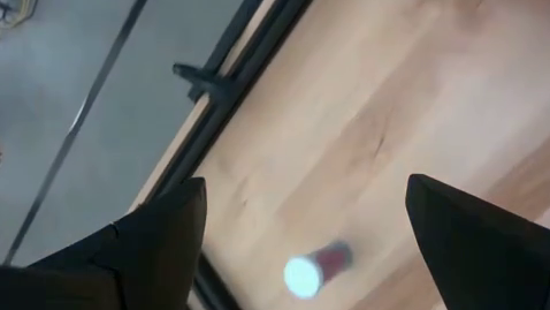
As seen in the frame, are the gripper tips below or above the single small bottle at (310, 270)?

Above.

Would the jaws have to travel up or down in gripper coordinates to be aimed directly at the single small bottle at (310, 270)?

Down.

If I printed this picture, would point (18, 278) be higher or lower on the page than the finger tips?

Lower.

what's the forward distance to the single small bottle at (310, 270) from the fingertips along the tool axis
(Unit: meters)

About 0.096 meters.

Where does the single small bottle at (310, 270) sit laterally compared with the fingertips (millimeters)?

15 millimeters right.

